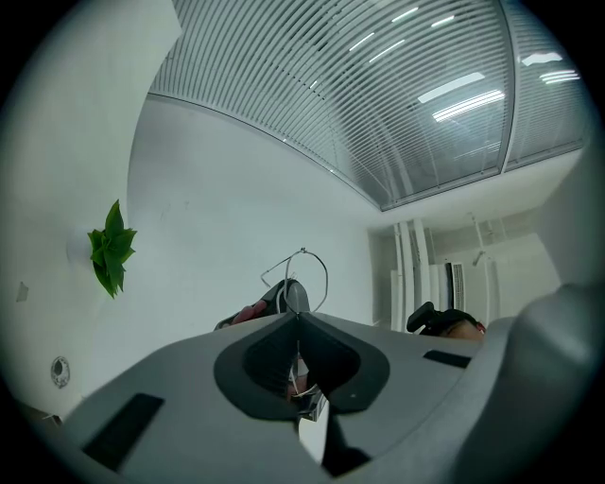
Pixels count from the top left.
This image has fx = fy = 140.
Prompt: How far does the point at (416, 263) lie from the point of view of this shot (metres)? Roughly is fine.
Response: approximately 1.18 metres

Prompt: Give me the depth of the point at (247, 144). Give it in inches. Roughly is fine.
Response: approximately 21 inches

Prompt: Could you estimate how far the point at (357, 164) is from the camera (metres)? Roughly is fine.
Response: approximately 0.68 metres

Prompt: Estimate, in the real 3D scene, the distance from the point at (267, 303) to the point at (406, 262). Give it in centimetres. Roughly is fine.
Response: approximately 148 centimetres

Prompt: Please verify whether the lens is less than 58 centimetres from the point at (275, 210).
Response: no

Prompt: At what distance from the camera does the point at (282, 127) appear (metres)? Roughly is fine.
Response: approximately 0.48 metres

